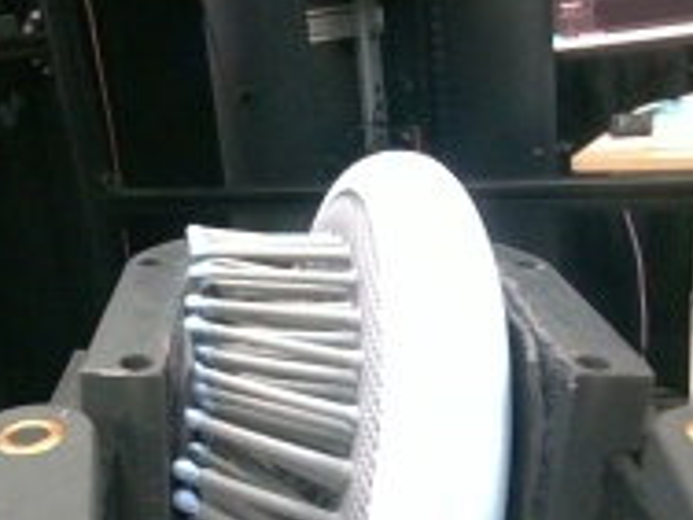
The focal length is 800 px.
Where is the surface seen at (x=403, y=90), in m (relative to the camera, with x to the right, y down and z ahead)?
(0.139, -0.430, 2.080)

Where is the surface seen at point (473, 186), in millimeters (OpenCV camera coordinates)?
(173, -102, 1140)

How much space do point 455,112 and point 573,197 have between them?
88.9 centimetres

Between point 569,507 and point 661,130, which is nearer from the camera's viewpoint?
point 569,507

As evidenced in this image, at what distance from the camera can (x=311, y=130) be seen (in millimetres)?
1627

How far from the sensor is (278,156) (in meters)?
1.65

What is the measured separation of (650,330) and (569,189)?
0.75 metres

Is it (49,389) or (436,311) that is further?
(49,389)

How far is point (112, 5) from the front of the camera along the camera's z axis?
1.45 metres

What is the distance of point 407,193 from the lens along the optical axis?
99 millimetres

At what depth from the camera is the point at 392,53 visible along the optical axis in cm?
206.8

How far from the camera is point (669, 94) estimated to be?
187.0 centimetres

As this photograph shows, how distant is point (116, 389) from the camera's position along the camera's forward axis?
2.95 inches

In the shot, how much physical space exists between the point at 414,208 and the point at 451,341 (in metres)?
0.02

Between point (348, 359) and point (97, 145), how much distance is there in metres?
1.51

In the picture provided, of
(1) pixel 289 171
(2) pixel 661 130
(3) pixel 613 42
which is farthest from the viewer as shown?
(1) pixel 289 171

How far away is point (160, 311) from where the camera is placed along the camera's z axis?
8.9 cm

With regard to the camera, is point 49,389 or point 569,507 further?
point 49,389

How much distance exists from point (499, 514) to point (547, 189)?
1052mm

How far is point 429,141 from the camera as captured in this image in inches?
82.24

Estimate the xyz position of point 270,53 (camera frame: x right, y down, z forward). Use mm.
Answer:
(-153, -407, 1589)

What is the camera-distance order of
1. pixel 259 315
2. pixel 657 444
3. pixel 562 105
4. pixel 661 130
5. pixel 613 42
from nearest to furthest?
pixel 657 444, pixel 259 315, pixel 661 130, pixel 613 42, pixel 562 105
